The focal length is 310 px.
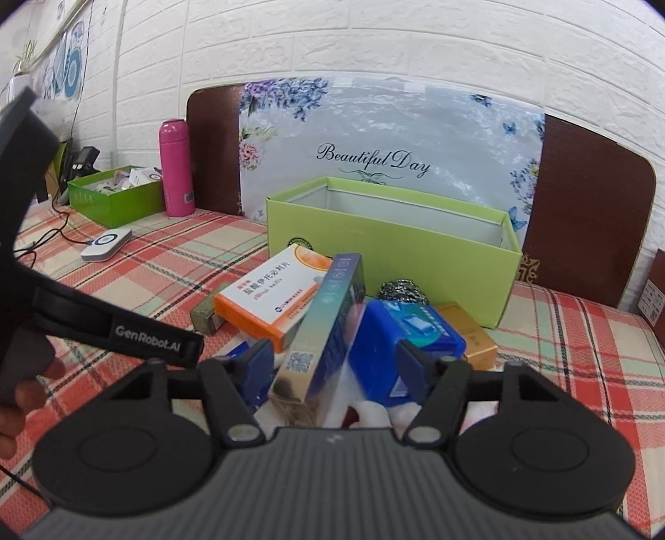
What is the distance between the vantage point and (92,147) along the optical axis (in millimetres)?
610

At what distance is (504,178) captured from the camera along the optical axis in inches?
14.21

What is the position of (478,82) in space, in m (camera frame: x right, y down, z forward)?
(0.204, -0.262, 0.342)

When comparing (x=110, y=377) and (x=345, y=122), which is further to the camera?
(x=345, y=122)

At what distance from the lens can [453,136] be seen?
37.0 cm

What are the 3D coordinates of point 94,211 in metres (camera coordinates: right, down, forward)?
(-0.495, -0.119, 0.493)

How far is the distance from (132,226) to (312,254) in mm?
407

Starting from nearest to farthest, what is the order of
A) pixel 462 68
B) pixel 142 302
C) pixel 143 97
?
1. pixel 142 302
2. pixel 462 68
3. pixel 143 97

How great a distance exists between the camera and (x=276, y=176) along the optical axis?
504 mm

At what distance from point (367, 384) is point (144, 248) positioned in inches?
15.46

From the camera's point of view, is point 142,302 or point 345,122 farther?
point 345,122

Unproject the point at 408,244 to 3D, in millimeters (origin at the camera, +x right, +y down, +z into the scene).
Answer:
(72, -23, 291)

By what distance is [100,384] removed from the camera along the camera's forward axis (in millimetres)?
191

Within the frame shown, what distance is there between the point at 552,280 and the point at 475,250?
0.23 metres

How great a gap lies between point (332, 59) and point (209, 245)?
13.77 inches

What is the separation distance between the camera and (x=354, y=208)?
46.8 centimetres

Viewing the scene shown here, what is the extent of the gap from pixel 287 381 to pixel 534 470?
137 millimetres

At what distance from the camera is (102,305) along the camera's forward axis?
0.10 m

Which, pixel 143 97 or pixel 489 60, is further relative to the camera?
pixel 143 97

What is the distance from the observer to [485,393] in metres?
0.08

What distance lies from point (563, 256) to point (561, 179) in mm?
113

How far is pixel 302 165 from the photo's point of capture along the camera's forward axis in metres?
0.48

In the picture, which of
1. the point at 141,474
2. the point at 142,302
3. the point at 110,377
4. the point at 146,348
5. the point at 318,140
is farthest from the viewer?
the point at 318,140
